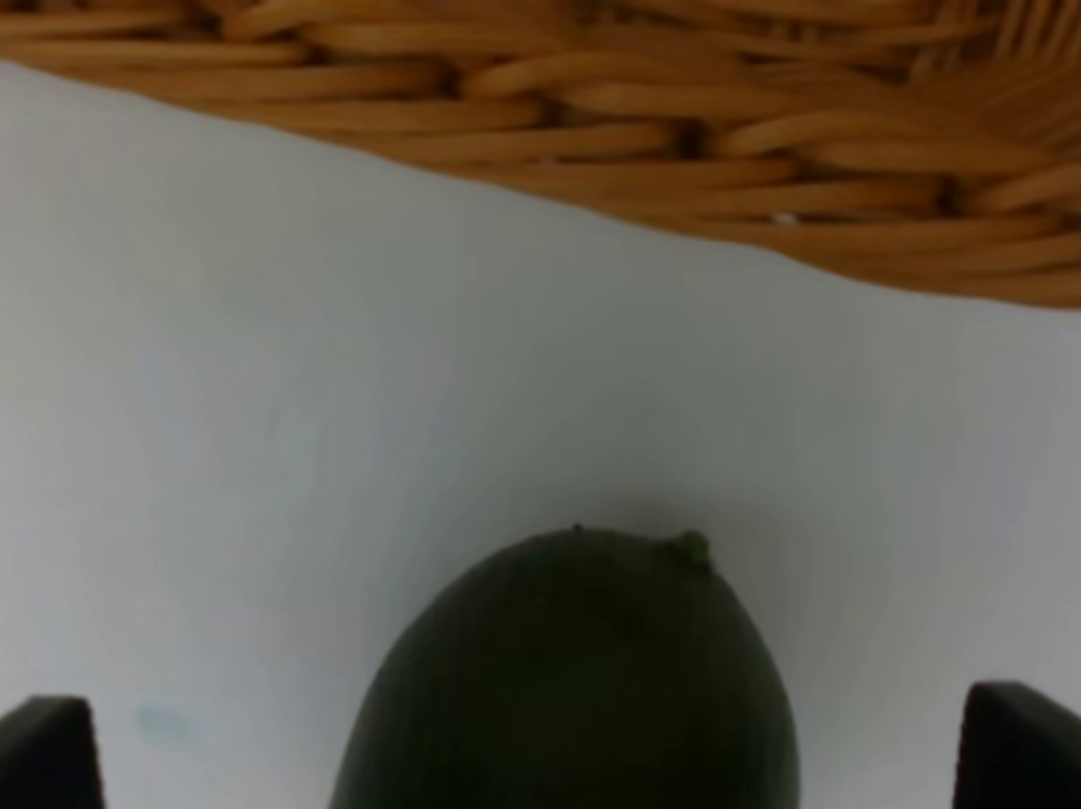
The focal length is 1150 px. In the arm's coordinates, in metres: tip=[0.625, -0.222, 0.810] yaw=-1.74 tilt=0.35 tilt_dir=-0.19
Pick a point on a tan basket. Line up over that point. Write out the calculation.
Tan basket: pixel (898, 142)
Spot straight below the gripper: (492, 597)
Offset right in the picture ≈ 0.056 m
Offset up in the picture ≈ 0.072 m
Picture right, in the arm's axes = (cos(yaw), sin(yaw)) = (cos(-1.74), sin(-1.74)) = (-0.168, -0.986)
Picture up, in the arm's axes = (-sin(yaw), cos(yaw)) = (0.986, -0.168)
Move = offset right · picture right + offset up · picture up = 0.056 · (-0.168, -0.986) + 0.072 · (0.986, -0.168) = (0.062, -0.067) m
Target = tip + move = (0.625, -0.222) + (0.062, -0.067) = (0.687, -0.289) m
Length of the move = √(0.062² + (-0.067)²) = 0.091 m
Lined up already (within 0.02 m)? 0.091 ≥ 0.02, so no
